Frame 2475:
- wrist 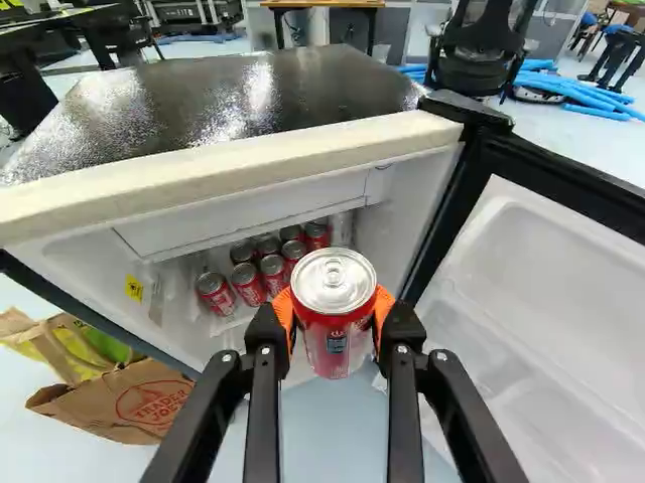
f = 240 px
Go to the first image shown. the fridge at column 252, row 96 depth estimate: 30 cm
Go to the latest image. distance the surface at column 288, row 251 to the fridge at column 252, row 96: 30 cm
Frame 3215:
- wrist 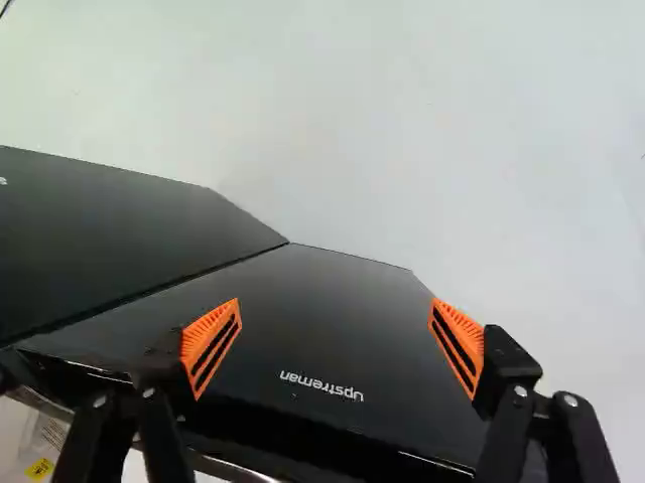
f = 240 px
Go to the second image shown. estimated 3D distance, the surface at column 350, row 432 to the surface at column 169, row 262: 35 cm
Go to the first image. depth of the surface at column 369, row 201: 42 cm
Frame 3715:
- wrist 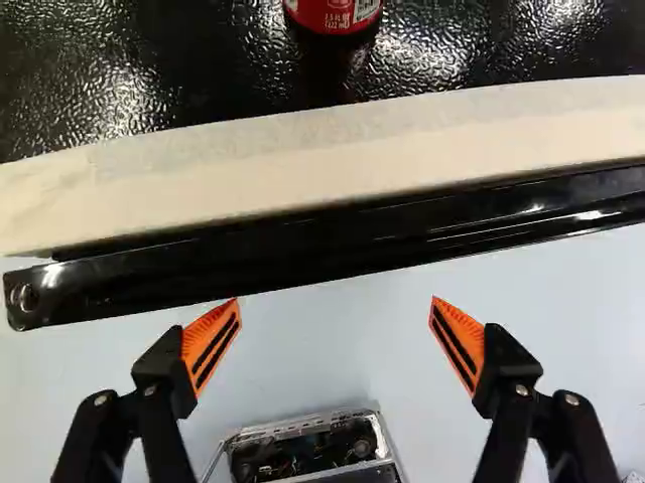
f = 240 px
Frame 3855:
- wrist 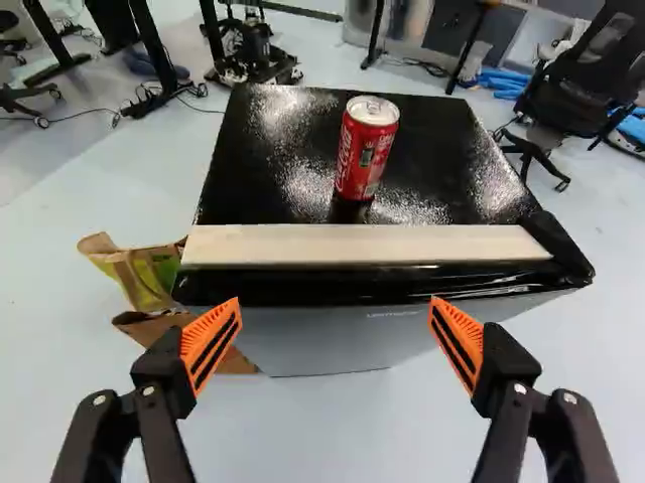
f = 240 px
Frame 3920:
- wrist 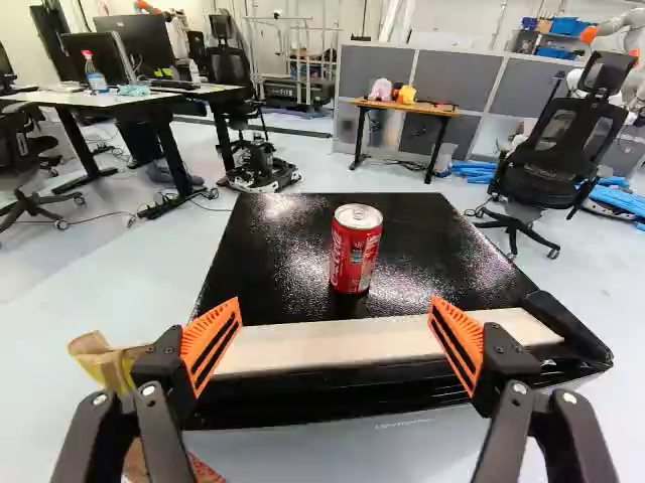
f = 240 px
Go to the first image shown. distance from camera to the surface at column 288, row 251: 53 cm
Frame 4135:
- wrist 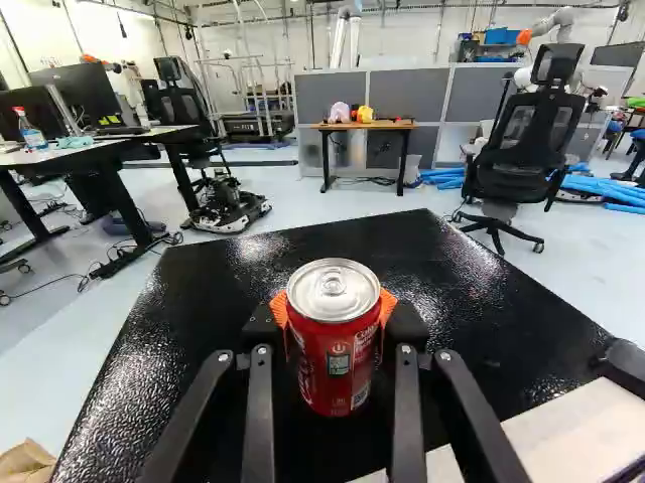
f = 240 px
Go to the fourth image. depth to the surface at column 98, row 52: 215 cm
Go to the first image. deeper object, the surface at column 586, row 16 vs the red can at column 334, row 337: The surface at column 586, row 16
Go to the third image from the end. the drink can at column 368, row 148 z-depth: 25 cm
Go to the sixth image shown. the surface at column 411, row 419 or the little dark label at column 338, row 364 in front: The surface at column 411, row 419
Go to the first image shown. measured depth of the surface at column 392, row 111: 27 cm
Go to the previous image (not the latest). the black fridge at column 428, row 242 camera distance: 42 cm
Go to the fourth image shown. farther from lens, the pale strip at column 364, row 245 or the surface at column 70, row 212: The surface at column 70, row 212
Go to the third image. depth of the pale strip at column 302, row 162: 13 cm
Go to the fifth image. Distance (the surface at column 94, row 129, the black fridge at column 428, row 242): 527 cm
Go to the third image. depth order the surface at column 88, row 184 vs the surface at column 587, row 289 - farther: The surface at column 587, row 289
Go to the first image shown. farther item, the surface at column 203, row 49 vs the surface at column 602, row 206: The surface at column 203, row 49
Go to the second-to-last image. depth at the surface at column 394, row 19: 273 cm
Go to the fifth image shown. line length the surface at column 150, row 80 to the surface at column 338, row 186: 167 cm
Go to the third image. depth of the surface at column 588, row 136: 13 cm
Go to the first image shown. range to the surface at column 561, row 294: 24 cm
